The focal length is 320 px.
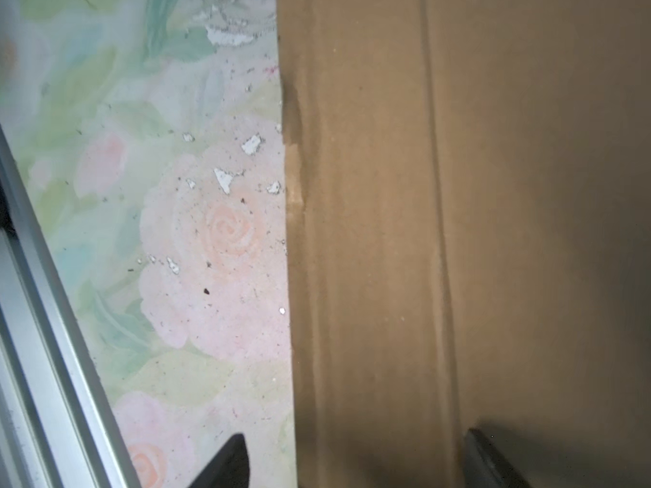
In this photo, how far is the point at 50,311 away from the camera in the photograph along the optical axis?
214 mm

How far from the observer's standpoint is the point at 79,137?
0.743ft

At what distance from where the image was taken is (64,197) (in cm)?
22.3

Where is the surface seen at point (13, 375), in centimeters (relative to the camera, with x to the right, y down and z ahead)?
(-19.4, 7.7, 21.5)

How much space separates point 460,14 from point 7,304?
0.968 ft

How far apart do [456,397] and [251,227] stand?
5.07 inches

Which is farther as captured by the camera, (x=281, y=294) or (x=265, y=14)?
(x=265, y=14)

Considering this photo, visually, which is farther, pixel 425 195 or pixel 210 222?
pixel 210 222

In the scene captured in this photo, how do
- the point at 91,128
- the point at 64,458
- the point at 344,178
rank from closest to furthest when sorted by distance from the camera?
the point at 344,178, the point at 64,458, the point at 91,128

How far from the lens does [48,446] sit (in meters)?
0.202

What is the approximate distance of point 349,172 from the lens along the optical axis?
12.5 cm

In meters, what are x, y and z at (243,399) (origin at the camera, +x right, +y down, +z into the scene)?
(-0.043, 0.078, 0.173)

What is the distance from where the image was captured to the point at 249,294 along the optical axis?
18.0 centimetres

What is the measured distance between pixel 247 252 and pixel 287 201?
4.6 centimetres

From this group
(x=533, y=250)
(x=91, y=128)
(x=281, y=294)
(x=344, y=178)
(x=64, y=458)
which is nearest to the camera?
(x=533, y=250)

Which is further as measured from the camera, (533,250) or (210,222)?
(210,222)

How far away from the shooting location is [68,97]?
233 millimetres

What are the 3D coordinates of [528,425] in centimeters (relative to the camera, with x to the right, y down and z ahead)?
(6.8, 5.7, 10.2)

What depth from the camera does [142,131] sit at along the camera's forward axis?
21.3cm

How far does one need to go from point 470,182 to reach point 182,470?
0.649 ft

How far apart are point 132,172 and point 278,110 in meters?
0.099

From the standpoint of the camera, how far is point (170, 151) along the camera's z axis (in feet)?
0.676

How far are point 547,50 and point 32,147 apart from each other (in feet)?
0.972
